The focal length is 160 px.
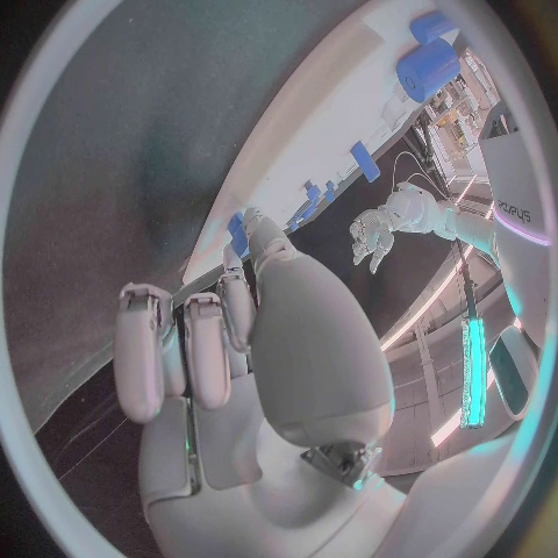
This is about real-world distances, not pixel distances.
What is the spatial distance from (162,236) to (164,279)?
2.45 inches

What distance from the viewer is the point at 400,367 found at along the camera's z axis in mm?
2132

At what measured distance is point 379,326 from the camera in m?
1.191

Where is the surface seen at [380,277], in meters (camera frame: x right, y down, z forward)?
(0.881, -0.010, 1.112)

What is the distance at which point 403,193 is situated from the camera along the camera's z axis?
288mm

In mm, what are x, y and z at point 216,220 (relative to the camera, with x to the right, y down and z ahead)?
(-43, -35, 111)

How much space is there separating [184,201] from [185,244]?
0.044 metres

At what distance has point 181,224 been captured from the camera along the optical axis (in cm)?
8.7

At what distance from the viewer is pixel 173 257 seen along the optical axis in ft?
0.357

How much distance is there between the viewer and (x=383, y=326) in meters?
1.184

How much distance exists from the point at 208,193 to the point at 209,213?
18 mm

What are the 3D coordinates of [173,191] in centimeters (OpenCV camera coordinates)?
(-4.7, -3.3, 6.1)

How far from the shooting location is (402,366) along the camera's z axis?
6.911 feet

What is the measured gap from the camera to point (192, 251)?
128 millimetres

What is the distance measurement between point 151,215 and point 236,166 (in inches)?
1.95

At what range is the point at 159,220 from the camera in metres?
0.068

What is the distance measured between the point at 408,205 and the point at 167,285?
47.4cm

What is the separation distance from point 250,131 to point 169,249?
8.1 cm
